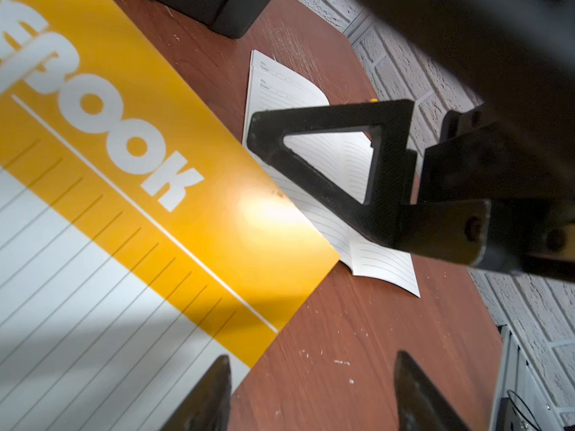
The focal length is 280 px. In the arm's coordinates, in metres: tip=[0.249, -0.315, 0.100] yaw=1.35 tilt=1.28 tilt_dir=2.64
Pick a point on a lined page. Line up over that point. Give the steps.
Lined page: at (51, 314)
Going straight down, the gripper lands at: (197, 395)
Gap right in the image ≈ -0.072 m
Gap up in the image ≈ 0.010 m
Image right, in the arm's axes = (cos(yaw), sin(yaw)) = (cos(1.35), sin(1.35)) = (0.219, 0.976)
Image up, in the arm's axes = (-sin(yaw), cos(yaw)) = (-0.976, 0.219)
Move = gap right × image right + gap up × image up = -0.072 × (0.219, 0.976) + 0.010 × (-0.976, 0.219) = (-0.026, -0.068) m
Goal = tip + move = (0.249, -0.315) + (-0.026, -0.068) = (0.223, -0.383) m
Distance to move = √((-0.026)² + (-0.068)²) = 0.073 m
Lined up to begin with (within 0.02 m)? 0.073 ≥ 0.02, so no
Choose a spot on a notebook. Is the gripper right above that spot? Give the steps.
Notebook: at (273, 78)
Going straight down, the gripper lands at: (197, 395)
Gap right in the image ≈ 0.003 m
Gap up in the image ≈ 0.292 m
Image right, in the arm's axes = (cos(yaw), sin(yaw)) = (cos(1.35), sin(1.35)) = (0.219, 0.976)
Image up, in the arm's axes = (-sin(yaw), cos(yaw)) = (-0.976, 0.219)
Move = gap right × image right + gap up × image up = 0.003 × (0.219, 0.976) + 0.292 × (-0.976, 0.219) = (-0.284, 0.067) m
Goal = tip + move = (0.249, -0.315) + (-0.284, 0.067) = (-0.035, -0.248) m
Distance to move = √((-0.284)² + 0.067²) = 0.292 m
Lined up (within 0.02 m)? 0.292 ≥ 0.02, so no
